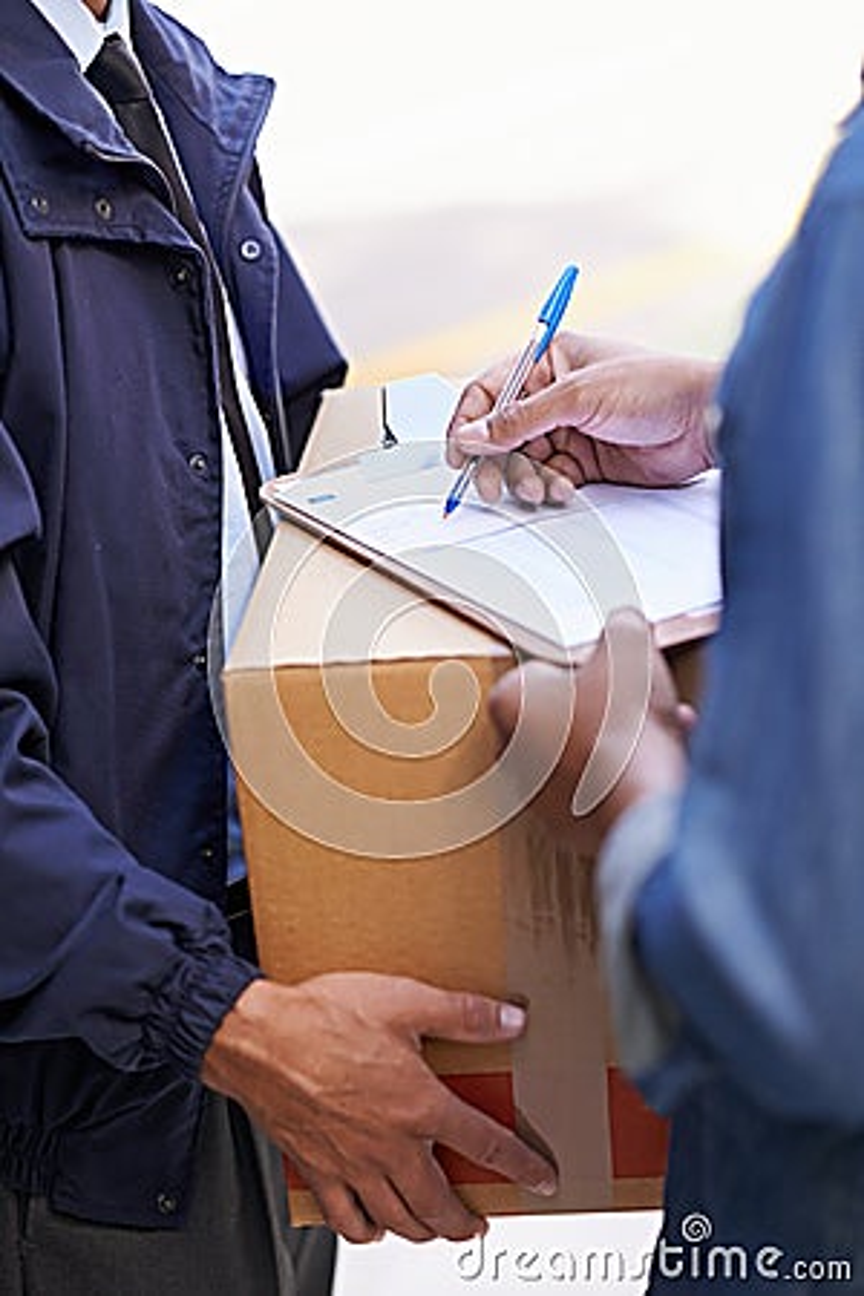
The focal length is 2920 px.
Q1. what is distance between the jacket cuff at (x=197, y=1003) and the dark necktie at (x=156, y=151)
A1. About 0.48 metres, straight-line.

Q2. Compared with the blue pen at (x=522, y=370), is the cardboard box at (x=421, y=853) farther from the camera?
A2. No

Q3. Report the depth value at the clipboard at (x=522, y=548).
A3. Roughly 1.42 metres.

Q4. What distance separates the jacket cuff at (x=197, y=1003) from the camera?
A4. About 1.41 metres from the camera.

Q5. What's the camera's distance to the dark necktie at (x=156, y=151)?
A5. Roughly 1.58 metres from the viewpoint.

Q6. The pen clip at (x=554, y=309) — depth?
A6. It's roughly 1.57 metres from the lens.

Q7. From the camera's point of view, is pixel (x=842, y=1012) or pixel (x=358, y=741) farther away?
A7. I'd go with pixel (x=358, y=741).

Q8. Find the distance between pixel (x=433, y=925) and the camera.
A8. It's 1.38 metres away.

